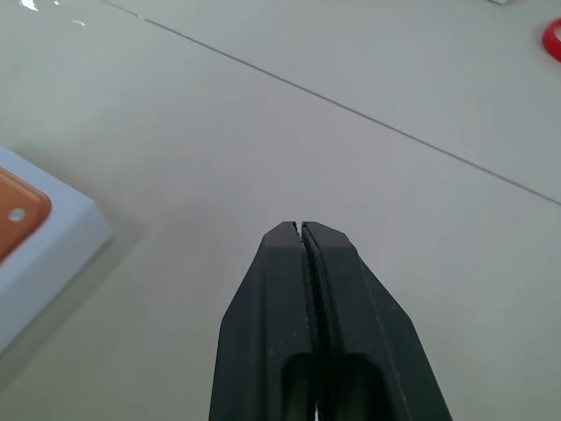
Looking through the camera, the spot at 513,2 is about 0.35 meters away.
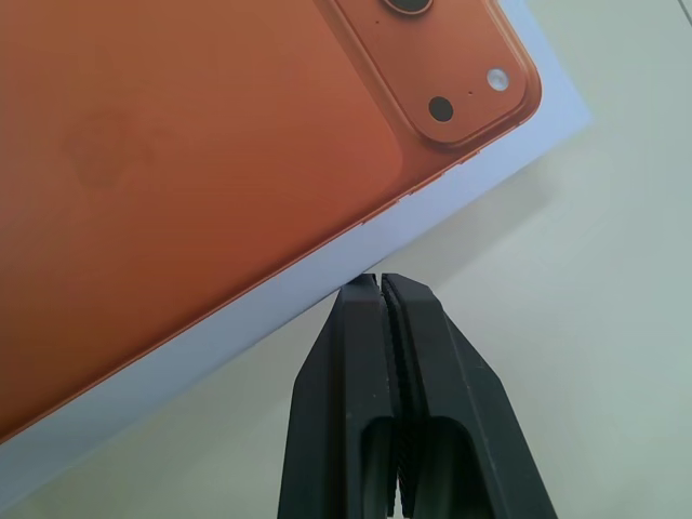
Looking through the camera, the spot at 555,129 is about 0.11 meters away.
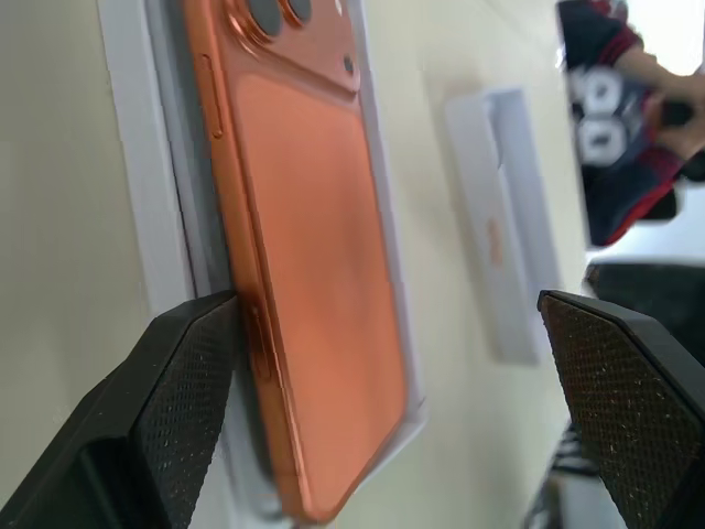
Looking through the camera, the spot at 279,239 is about 0.10 meters away.
